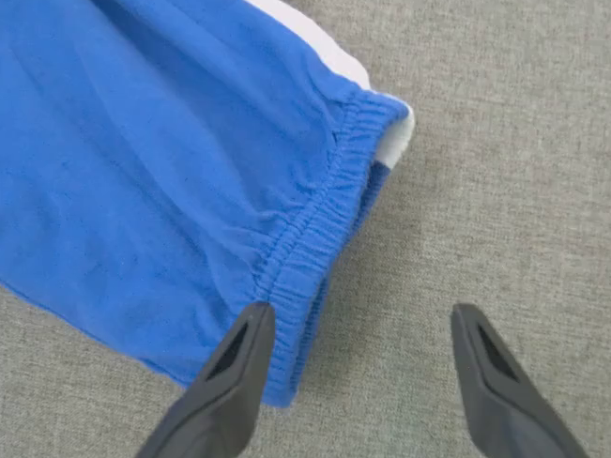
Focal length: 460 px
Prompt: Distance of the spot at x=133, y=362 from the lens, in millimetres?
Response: I'd say 175 millimetres.

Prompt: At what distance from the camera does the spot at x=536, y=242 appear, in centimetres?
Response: 16.3 centimetres.

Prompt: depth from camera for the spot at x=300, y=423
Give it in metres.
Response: Around 0.163 metres.

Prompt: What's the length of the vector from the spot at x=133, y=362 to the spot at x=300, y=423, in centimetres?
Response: 6.5 centimetres or so.

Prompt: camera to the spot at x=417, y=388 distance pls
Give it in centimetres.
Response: Close to 15.9 centimetres.

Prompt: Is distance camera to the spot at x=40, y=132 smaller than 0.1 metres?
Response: no

